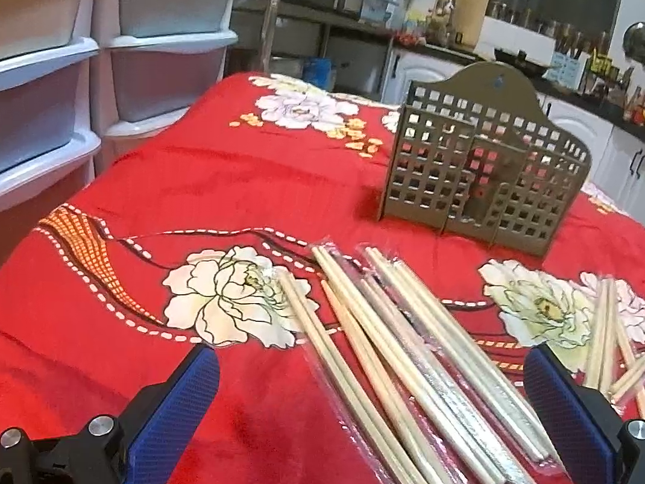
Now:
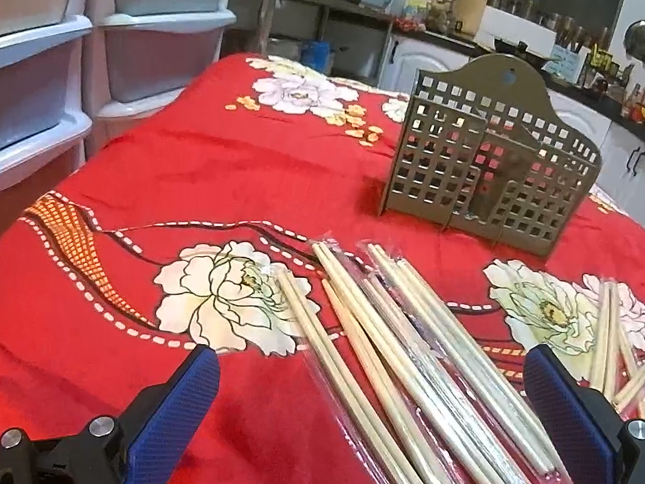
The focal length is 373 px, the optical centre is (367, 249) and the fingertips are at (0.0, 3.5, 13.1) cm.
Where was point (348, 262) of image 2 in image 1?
[346, 264]
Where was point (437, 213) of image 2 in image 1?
[434, 217]
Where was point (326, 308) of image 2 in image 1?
[324, 306]
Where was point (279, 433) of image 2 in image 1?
[277, 424]
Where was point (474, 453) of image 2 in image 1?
[466, 439]
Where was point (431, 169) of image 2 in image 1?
[425, 175]
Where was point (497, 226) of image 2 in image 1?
[491, 227]
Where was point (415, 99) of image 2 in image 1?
[407, 108]
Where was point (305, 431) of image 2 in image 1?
[302, 420]
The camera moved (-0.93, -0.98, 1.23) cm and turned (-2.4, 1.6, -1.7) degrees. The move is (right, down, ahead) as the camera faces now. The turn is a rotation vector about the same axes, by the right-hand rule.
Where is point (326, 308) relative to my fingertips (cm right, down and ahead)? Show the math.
Same point in image 1: (324, 306)
Lens distortion: small
Corrected for the turn = (324, 306) rotated by (2.4, -1.6, 1.7) degrees = (312, 289)
Shift in y = 289 − 308 = -19 px
Pixels from centre = 289 − 249 = 40 px
Depth = (focal length × move down − pixels from centre × move ahead) ÷ shift = (373 × (-0.98) − 40 × 1.23) ÷ (-19) = (-365.54 − 49.2) ÷ (-19) = -414.74 ÷ (-19) = 21.8 cm
Right of the camera = (x − centre x) × depth ÷ focal length = (326 − 367) × 21.8 ÷ 373 = -2.4 cm
Down from the camera = (y − centre y) × depth ÷ focal length = (308 − 249) × 21.8 ÷ 373 = 3.4 cm
From the fingertips = (right, down, depth) − fingertips = (-2.4, 3.4, 21.8) − (0.0, 3.5, 13.1) = (-2.4, -0.1, 8.7) cm
Is that point where the fingertips would close? no
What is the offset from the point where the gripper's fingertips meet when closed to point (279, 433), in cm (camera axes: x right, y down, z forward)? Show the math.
Same point in image 1: (277, 424)
Lens distortion: too large to triangulate
Depth by eye ≈ 14.1 cm
Right of the camera ≈ -3.7 cm
Down from the camera ≈ 7.8 cm
From the fingertips = (right, down, depth) − fingertips = (-3.7, 7.8, 14.1) − (0.0, 3.5, 13.1) = (-3.7, 4.3, 1.0) cm
Is that point where the fingertips would close? no
